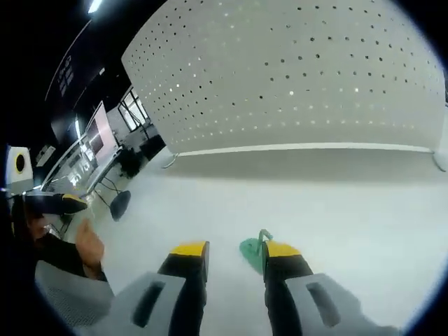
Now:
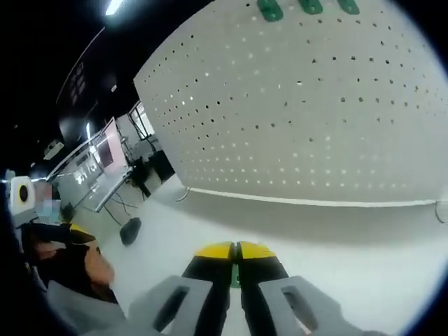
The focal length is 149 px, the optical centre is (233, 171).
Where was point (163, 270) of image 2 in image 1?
[151, 236]
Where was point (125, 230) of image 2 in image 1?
[115, 203]
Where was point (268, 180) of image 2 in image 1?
[257, 126]
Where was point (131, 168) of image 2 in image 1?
[121, 147]
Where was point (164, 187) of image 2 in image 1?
[152, 161]
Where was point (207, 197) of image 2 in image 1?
[197, 159]
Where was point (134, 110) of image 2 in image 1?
[122, 104]
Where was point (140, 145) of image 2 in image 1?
[130, 137]
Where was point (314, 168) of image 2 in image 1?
[303, 105]
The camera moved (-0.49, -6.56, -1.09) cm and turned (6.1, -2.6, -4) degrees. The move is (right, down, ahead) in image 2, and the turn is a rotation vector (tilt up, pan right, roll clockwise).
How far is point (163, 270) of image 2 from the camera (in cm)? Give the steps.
Same point in image 1: (151, 236)
Lens distortion: too large to triangulate
Depth by eye ≈ 21.4 cm
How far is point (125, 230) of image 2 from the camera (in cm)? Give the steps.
Same point in image 1: (115, 203)
Lens distortion: too large to triangulate
Depth by eye ≈ 32.0 cm
